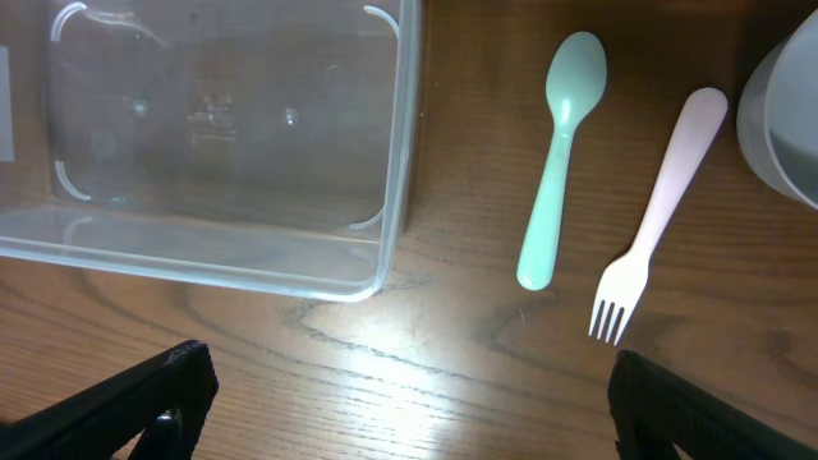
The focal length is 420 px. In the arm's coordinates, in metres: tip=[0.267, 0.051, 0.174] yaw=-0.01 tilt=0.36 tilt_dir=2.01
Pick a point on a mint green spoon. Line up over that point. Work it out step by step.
Mint green spoon: pixel (578, 74)
Going straight down, the gripper lands at: (452, 253)
Error right in the image ≈ 0.073 m
Error up in the image ≈ 0.111 m
Image right, in the arm's axes = (cos(yaw), sin(yaw)) = (cos(-0.01), sin(-0.01)) = (1.000, -0.010)
Image up, in the arm's axes = (-sin(yaw), cos(yaw)) = (0.010, 1.000)
Move = error right × image right + error up × image up = 0.073 × (1.000, -0.010) + 0.111 × (0.010, 1.000) = (0.074, 0.110) m
New position = tip + move = (0.267, 0.051) + (0.074, 0.110) = (0.341, 0.161) m
Distance to move = √(0.074² + 0.110²) = 0.133 m
Lined up before the move (within 0.02 m)? 0.133 ≥ 0.02, so no
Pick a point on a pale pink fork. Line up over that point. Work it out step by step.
Pale pink fork: pixel (623, 281)
Going straight down, the gripper lands at: (452, 253)
Error right in the image ≈ 0.105 m
Error up in the image ≈ -0.014 m
Image right, in the arm's axes = (cos(yaw), sin(yaw)) = (cos(-0.01), sin(-0.01)) = (1.000, -0.010)
Image up, in the arm's axes = (-sin(yaw), cos(yaw)) = (0.010, 1.000)
Move = error right × image right + error up × image up = 0.105 × (1.000, -0.010) + (-0.014) × (0.010, 1.000) = (0.105, -0.015) m
New position = tip + move = (0.267, 0.051) + (0.105, -0.015) = (0.372, 0.036) m
Distance to move = √(0.105² + (-0.015)²) = 0.106 m
Lined up before the move (within 0.02 m)? 0.106 ≥ 0.02, so no
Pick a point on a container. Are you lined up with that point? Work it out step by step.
Container: pixel (208, 115)
Going straight down, the gripper lands at: (452, 253)
Error right in the image ≈ -0.174 m
Error up in the image ≈ 0.094 m
Image right, in the arm's axes = (cos(yaw), sin(yaw)) = (cos(-0.01), sin(-0.01)) = (1.000, -0.010)
Image up, in the arm's axes = (-sin(yaw), cos(yaw)) = (0.010, 1.000)
Move = error right × image right + error up × image up = -0.174 × (1.000, -0.010) + 0.094 × (0.010, 1.000) = (-0.173, 0.096) m
New position = tip + move = (0.267, 0.051) + (-0.173, 0.096) = (0.094, 0.147) m
Distance to move = √((-0.173)² + 0.096²) = 0.198 m
Lined up (within 0.02 m)? 0.198 ≥ 0.02, so no
